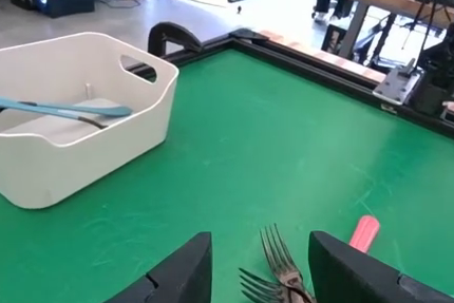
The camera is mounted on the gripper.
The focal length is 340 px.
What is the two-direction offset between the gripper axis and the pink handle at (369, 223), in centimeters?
Right: 12.5 centimetres / down: 9.2 centimetres.
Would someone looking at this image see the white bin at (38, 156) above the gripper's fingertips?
Yes.
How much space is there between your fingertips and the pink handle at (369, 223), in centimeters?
Approximately 25.9 centimetres.
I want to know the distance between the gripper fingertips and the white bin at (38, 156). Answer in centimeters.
Approximately 21.7 centimetres.
